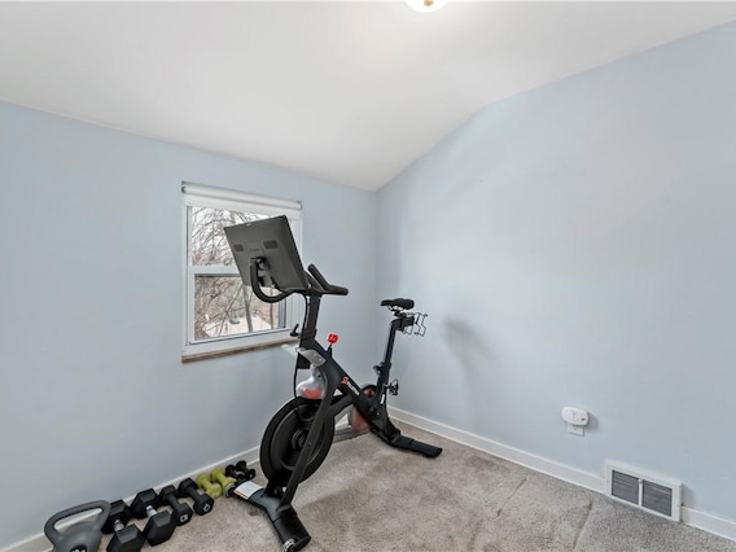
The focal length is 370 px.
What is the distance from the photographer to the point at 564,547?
1.78 m

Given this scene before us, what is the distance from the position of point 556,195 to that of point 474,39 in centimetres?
105

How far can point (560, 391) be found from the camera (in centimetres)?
239

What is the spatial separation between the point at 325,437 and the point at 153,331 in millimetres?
1129

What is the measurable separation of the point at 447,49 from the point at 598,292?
1625 millimetres

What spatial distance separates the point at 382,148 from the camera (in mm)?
2805

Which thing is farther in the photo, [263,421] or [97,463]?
[263,421]

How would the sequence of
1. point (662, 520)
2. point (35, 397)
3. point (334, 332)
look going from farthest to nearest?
point (334, 332), point (662, 520), point (35, 397)

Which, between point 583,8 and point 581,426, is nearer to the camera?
point 583,8

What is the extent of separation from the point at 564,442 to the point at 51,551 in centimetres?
278

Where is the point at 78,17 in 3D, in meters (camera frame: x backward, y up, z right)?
(-1.38, 0.98, -1.09)

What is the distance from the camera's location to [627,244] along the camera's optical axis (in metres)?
2.13

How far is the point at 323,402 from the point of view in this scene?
205cm

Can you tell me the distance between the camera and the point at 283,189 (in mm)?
2669

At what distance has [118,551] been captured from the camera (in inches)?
62.9

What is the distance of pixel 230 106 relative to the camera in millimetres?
1986

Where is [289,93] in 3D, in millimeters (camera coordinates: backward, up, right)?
(-2028, 997, -431)

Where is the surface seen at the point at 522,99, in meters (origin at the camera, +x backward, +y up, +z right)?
(-2.49, 1.18, 1.03)

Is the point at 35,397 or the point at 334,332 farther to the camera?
the point at 334,332

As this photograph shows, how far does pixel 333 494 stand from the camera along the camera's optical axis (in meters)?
2.15

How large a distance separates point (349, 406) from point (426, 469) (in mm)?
697

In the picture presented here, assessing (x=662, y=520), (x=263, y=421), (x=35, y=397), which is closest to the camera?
(x=35, y=397)

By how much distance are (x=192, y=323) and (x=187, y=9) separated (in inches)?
62.9
